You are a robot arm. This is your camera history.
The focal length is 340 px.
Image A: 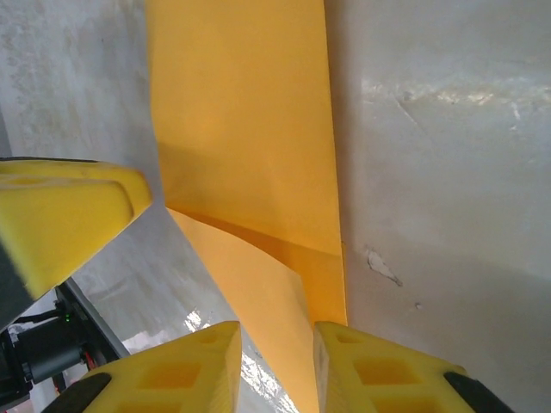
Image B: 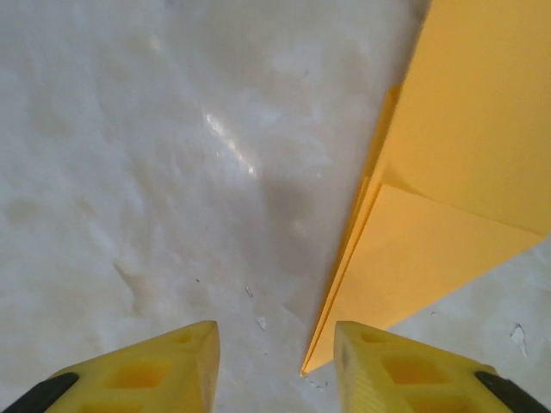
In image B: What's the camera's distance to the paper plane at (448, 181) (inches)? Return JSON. {"estimate_in": 6.3}
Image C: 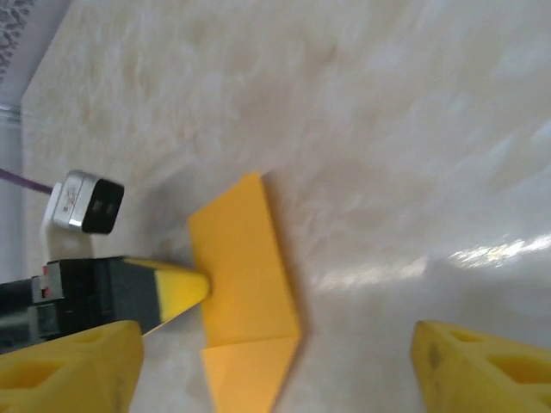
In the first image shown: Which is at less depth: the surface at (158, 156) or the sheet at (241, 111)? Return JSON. {"estimate": "sheet at (241, 111)"}
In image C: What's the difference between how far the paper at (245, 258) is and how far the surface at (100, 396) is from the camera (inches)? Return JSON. {"estimate_in": 5.9}
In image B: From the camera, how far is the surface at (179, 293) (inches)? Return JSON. {"estimate_in": 6.2}
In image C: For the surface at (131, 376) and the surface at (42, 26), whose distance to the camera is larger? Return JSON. {"estimate": "surface at (42, 26)"}
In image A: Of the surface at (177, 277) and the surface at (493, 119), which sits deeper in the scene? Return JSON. {"estimate": "surface at (177, 277)"}
